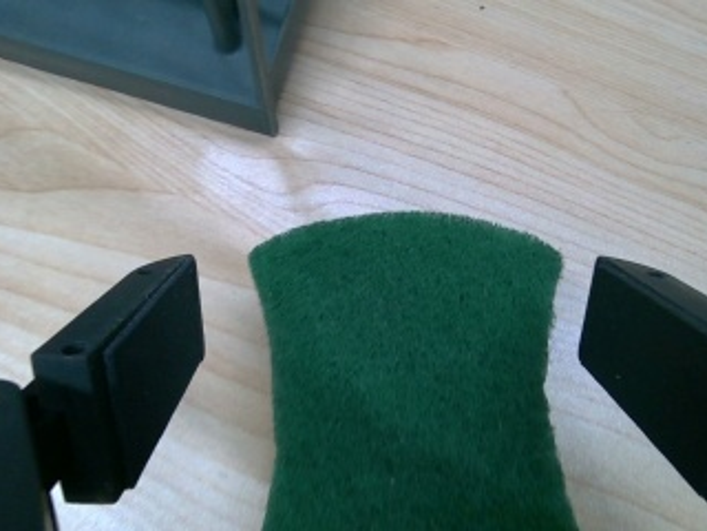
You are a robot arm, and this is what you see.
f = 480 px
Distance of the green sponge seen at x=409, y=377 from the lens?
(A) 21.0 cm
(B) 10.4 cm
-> B
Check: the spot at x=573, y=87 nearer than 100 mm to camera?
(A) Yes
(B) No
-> B
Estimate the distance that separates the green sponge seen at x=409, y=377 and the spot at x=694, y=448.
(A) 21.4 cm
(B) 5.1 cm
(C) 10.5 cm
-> B
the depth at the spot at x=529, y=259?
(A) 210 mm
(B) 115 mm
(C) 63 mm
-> B
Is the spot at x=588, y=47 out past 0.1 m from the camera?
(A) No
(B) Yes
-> B
